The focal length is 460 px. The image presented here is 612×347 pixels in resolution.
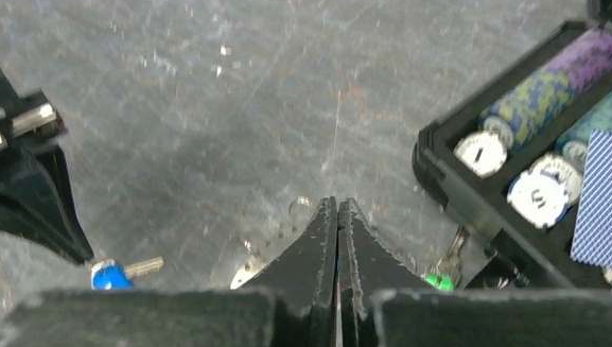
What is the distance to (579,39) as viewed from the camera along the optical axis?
35.1 cm

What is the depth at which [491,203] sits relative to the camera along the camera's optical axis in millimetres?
298

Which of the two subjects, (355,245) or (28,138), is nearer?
(355,245)

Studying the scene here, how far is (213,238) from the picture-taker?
0.363 m

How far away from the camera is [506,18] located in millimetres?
449

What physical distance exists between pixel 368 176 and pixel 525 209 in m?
0.126

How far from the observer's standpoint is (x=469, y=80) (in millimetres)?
417

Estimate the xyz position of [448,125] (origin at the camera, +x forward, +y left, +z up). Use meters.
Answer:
(0.331, -0.106, 0.035)

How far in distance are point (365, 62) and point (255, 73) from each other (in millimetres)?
105

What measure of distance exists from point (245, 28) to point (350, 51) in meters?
0.110

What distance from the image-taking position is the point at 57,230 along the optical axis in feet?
0.936

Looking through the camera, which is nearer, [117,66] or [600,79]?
[600,79]

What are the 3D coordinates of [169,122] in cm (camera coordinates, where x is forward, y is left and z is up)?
(41.5, 12.0, 4.5)

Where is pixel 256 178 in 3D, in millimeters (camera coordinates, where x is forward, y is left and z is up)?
(384, 40, -4)

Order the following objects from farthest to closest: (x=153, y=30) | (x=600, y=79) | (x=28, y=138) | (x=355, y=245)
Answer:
(x=153, y=30), (x=600, y=79), (x=28, y=138), (x=355, y=245)

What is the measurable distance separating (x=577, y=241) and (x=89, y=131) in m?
0.397

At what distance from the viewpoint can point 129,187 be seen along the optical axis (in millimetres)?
388

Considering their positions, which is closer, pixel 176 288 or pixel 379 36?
pixel 176 288

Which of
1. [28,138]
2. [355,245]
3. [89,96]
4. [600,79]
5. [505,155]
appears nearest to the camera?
[355,245]

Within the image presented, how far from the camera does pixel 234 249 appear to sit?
35.7 cm

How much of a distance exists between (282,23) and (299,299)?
0.426 m

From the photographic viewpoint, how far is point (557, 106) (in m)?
0.322

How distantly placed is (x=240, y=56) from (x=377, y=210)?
0.202 meters
